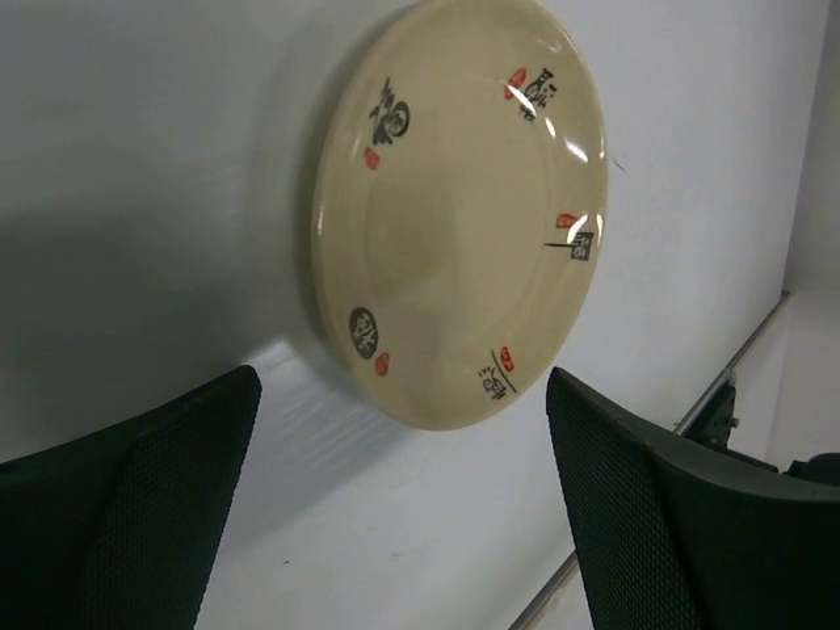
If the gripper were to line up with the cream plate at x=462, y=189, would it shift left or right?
Should be right.
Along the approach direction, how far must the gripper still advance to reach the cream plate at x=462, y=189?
That'd be 7.7 centimetres.
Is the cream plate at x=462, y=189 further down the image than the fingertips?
No.
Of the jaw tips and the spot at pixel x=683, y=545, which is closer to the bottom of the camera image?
The spot at pixel x=683, y=545 is closer to the bottom edge than the jaw tips.
